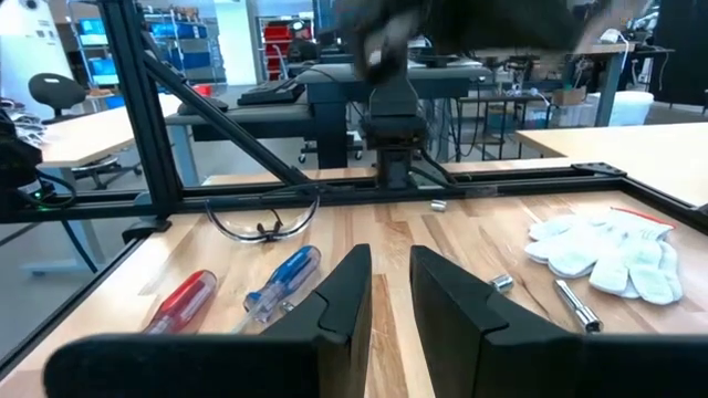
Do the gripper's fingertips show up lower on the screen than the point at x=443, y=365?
no
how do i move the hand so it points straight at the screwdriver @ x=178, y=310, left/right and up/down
left 171 mm, down 147 mm
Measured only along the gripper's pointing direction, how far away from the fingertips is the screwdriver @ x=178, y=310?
166 mm
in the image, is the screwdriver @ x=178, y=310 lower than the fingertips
yes
